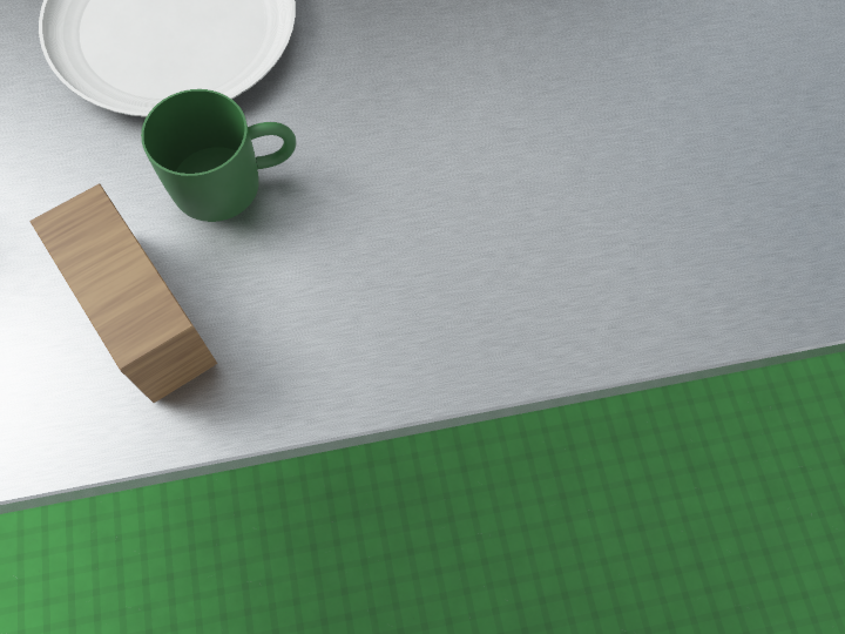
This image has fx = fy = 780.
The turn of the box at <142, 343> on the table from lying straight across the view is 54 deg.
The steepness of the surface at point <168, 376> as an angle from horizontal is 90 deg.
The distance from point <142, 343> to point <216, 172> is 13.7 centimetres.
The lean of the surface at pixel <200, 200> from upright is 2 deg.
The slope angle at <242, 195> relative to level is 87 deg.
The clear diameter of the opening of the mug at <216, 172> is 7.2 centimetres.
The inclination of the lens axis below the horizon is 67 deg.
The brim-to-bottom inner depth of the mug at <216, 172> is 6.8 centimetres.
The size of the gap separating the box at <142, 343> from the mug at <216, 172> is 3.8 centimetres.
